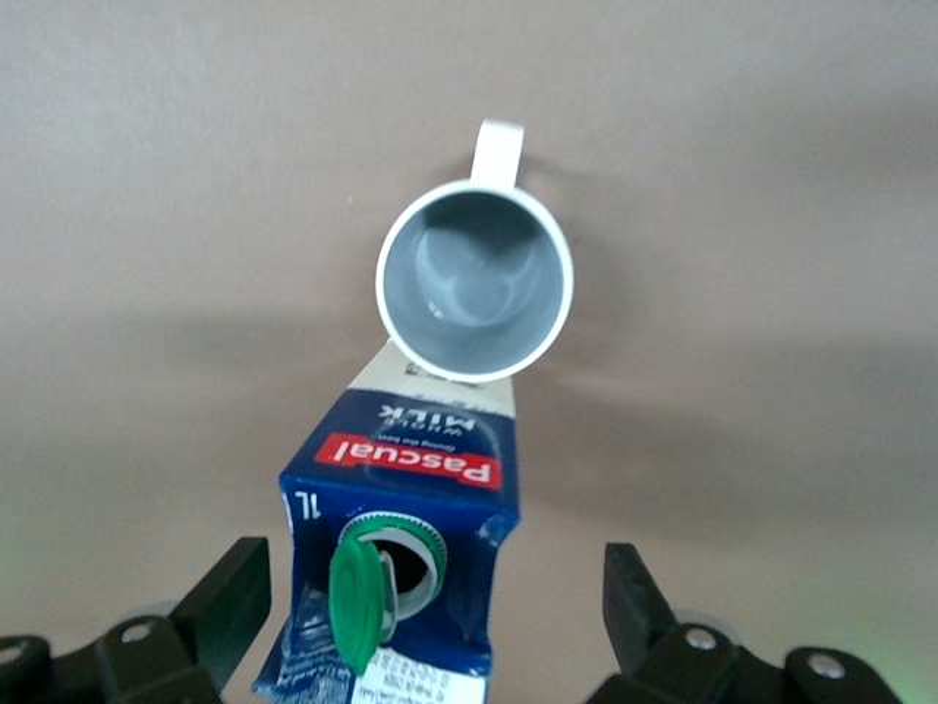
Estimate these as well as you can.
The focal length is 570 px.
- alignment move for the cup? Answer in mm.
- 10 mm to the right, 93 mm up.
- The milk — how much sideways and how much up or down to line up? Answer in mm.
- 8 mm to the left, 7 mm up.
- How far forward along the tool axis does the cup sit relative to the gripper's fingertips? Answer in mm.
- Approximately 172 mm.
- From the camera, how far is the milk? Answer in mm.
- Approximately 154 mm.
